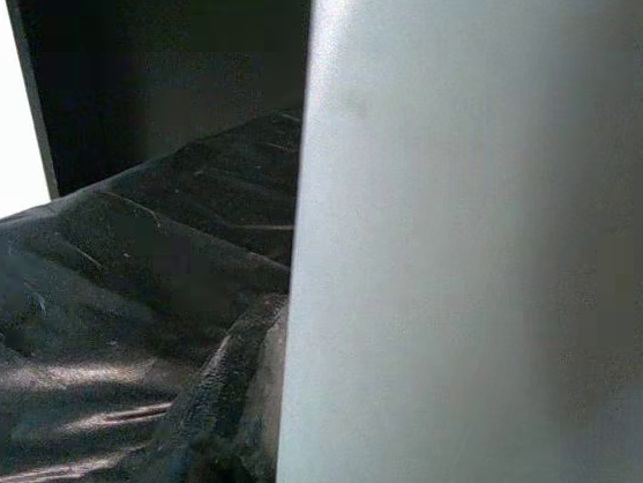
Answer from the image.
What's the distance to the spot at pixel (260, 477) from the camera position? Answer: It's roughly 6.1cm from the lens.
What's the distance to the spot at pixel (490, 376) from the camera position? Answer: It's roughly 5.1cm from the lens.
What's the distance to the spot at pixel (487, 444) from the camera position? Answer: It's roughly 5.3cm from the lens.
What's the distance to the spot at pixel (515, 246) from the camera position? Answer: It's roughly 4.7cm from the lens.
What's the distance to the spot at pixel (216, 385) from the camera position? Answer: It's roughly 6.8cm from the lens.
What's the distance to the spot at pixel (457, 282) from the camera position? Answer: It's roughly 4.9cm from the lens.
